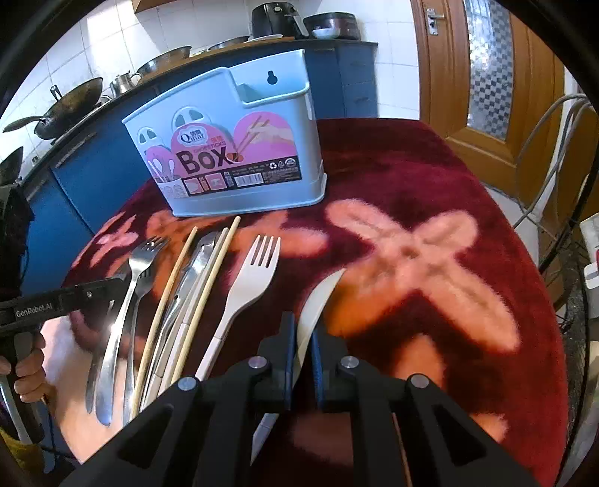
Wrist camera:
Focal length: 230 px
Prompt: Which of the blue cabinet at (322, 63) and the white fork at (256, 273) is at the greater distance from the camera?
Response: blue cabinet

